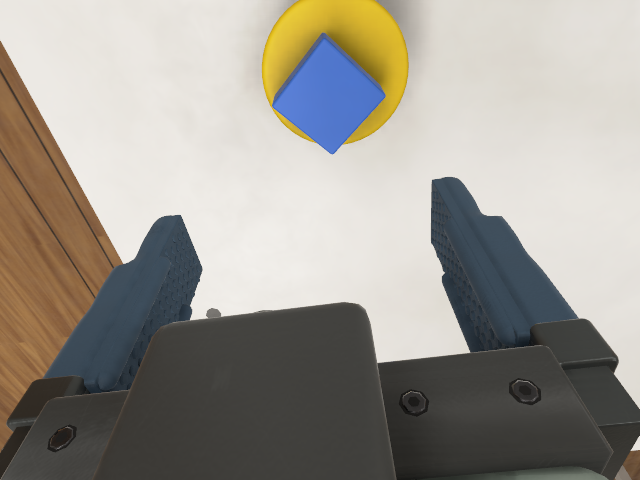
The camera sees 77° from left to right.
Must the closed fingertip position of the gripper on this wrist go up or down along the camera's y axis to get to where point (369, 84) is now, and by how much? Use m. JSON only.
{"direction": "up", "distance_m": 0.096}

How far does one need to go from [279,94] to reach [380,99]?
0.067m

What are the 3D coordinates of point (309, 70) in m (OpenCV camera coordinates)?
(-0.007, -0.108, 0.254)

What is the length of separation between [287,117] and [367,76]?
0.059 m

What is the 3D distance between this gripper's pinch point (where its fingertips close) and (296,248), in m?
0.310

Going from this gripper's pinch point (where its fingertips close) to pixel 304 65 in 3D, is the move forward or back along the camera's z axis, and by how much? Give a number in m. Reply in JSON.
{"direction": "forward", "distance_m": 0.094}

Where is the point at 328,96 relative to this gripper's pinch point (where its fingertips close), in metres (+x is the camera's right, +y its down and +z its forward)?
(0.010, -0.089, 0.105)

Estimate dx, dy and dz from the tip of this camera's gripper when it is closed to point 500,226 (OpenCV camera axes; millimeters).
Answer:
(57, 1, -42)

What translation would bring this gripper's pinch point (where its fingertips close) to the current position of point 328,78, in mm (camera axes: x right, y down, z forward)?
(10, -99, 98)

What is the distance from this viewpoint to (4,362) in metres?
1.696

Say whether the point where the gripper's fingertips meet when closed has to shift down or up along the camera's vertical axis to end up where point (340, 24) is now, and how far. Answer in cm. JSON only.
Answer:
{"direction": "up", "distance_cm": 13.6}

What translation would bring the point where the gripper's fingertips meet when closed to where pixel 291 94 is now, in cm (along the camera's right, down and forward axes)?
(-1.4, -9.0, 10.4)

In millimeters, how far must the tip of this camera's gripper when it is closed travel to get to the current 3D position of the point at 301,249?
311

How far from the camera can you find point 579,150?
15.90 inches

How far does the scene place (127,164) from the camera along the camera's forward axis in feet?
1.321

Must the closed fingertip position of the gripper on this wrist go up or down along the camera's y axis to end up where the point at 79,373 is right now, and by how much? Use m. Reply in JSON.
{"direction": "down", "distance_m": 0.036}

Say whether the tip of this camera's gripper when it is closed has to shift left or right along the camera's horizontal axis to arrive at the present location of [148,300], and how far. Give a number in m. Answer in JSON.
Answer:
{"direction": "left", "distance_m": 0.046}

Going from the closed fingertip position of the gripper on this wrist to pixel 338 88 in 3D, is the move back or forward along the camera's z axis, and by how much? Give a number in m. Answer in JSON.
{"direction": "forward", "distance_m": 0.102}

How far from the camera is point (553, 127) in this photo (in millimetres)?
390

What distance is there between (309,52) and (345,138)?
6.0cm
